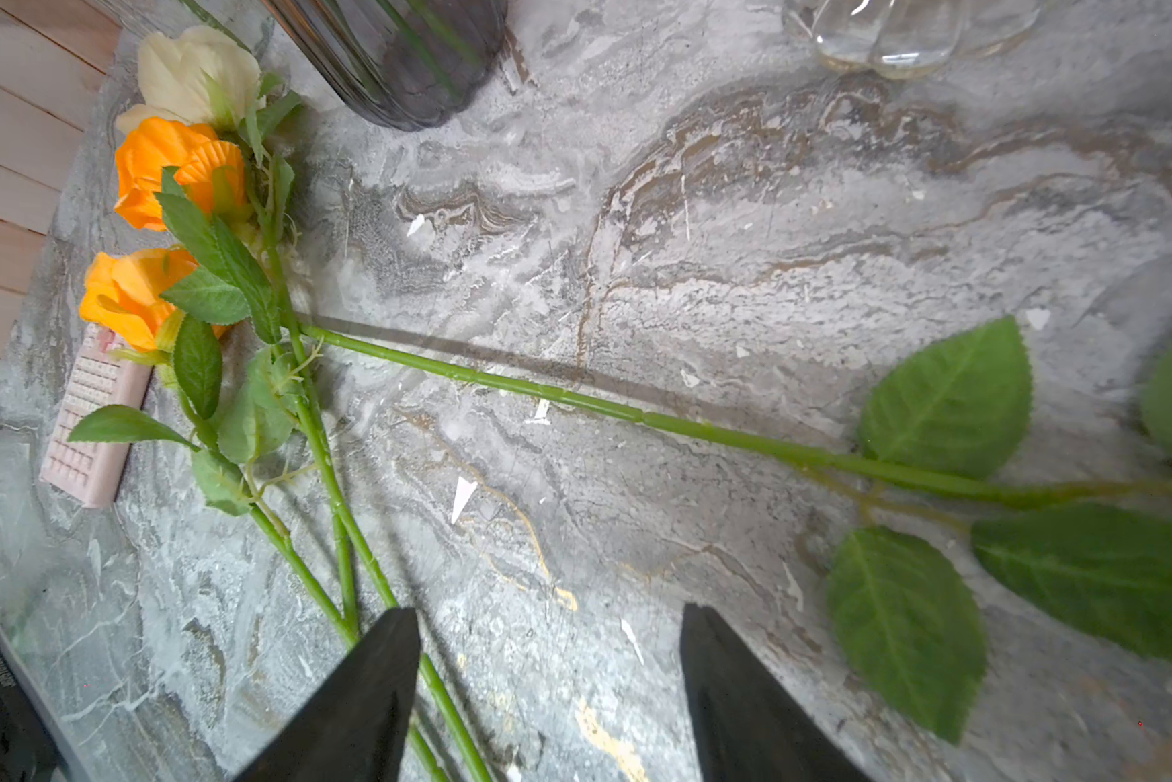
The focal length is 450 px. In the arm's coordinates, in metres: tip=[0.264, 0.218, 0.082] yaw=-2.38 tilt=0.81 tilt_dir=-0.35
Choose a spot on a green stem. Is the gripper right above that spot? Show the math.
Green stem: pixel (800, 455)
Going straight down, the gripper lands at: (643, 576)
Gap right in the image: about 0.053 m
Gap up in the image: about 0.038 m
Image right, in the arm's axes = (cos(yaw), sin(yaw)) = (cos(-2.38), sin(-2.38)) = (-0.724, -0.690)
Image up, in the arm's axes = (-sin(yaw), cos(yaw)) = (0.690, -0.724)
Move = gap right * image right + gap up * image up = 0.053 * (-0.724, -0.690) + 0.038 * (0.690, -0.724) = (-0.012, -0.064) m
Target = tip + move = (0.264, 0.218) + (-0.012, -0.064) = (0.252, 0.154) m
Distance to move = sqrt((-0.012)^2 + (-0.064)^2) = 0.065 m
Lined up (within 0.02 m)? 0.065 >= 0.02, so no
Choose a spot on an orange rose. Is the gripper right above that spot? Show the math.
Orange rose: pixel (164, 144)
Going straight down, the gripper lands at: (643, 576)
Gap right in the image: about -0.236 m
Gap up in the image: about 0.193 m
Image right, in the arm's axes = (cos(yaw), sin(yaw)) = (cos(-2.38), sin(-2.38)) = (-0.724, -0.690)
Image up, in the arm's axes = (-sin(yaw), cos(yaw)) = (0.690, -0.724)
Move = gap right * image right + gap up * image up = -0.236 * (-0.724, -0.690) + 0.193 * (0.690, -0.724) = (0.304, 0.023) m
Target = tip + move = (0.264, 0.218) + (0.304, 0.023) = (0.568, 0.241) m
Distance to move = sqrt(0.304^2 + 0.023^2) = 0.305 m
Lined up (within 0.02 m)? 0.305 >= 0.02, so no
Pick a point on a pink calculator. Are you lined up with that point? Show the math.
Pink calculator: pixel (78, 466)
Going straight down, the gripper lands at: (643, 576)
Gap right in the image: about -0.379 m
Gap up in the image: about 0.038 m
Image right, in the arm's axes = (cos(yaw), sin(yaw)) = (cos(-2.38), sin(-2.38)) = (-0.724, -0.690)
Image up, in the arm's axes = (-sin(yaw), cos(yaw)) = (0.690, -0.724)
Move = gap right * image right + gap up * image up = -0.379 * (-0.724, -0.690) + 0.038 * (0.690, -0.724) = (0.301, 0.234) m
Target = tip + move = (0.264, 0.218) + (0.301, 0.234) = (0.565, 0.452) m
Distance to move = sqrt(0.301^2 + 0.234^2) = 0.381 m
Lined up (within 0.02 m)? 0.381 >= 0.02, so no
